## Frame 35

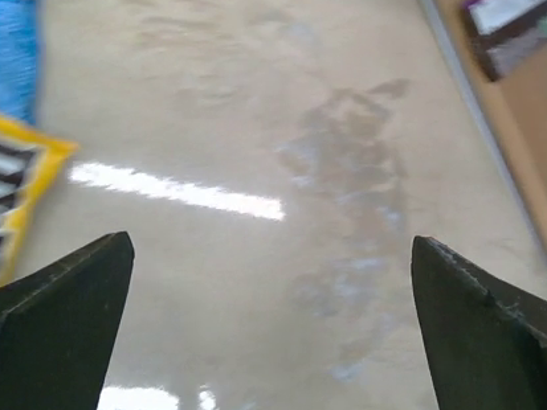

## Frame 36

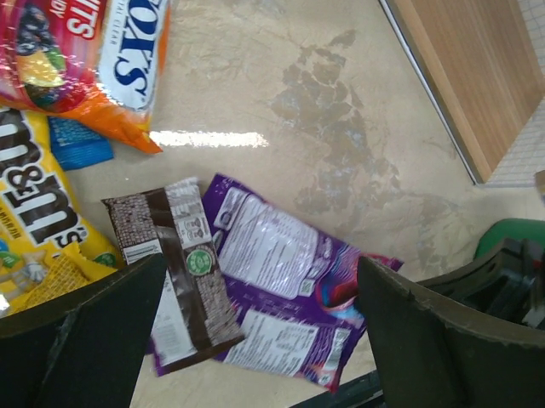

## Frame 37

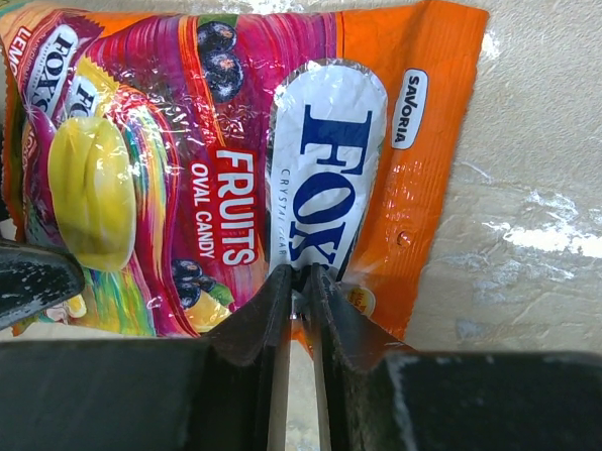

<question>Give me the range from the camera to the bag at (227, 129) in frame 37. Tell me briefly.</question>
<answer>Its depth is about 11.2 cm.</answer>
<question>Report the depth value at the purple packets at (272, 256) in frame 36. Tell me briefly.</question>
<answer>It's roughly 23.6 cm from the lens.</answer>
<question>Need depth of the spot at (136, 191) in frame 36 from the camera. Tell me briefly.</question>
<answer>About 22.6 cm.</answer>
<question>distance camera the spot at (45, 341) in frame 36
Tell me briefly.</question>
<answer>Around 7.1 cm.</answer>
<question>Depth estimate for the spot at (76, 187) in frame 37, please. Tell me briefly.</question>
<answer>Somewhere near 12.3 cm.</answer>
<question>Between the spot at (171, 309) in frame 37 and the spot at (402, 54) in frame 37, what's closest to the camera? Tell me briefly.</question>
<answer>Going with the spot at (402, 54) in frame 37.</answer>
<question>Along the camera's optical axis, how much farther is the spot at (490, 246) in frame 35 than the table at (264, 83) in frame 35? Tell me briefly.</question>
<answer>That's about 6.9 cm.</answer>
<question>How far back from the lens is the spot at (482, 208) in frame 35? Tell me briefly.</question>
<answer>37.7 cm, roughly.</answer>
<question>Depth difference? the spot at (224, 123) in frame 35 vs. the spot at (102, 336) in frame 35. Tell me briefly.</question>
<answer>Around 16.4 cm, I think.</answer>
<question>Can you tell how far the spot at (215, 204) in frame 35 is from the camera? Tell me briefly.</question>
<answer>It's roughly 29.2 cm from the lens.</answer>
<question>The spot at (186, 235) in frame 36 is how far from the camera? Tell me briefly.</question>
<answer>20.4 cm.</answer>
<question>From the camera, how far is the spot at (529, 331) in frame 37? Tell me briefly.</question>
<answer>Around 13.8 cm.</answer>
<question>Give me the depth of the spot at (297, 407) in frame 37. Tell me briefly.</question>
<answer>Looks like 18.0 cm.</answer>
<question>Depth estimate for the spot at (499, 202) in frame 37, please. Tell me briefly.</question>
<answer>Approximately 12.9 cm.</answer>
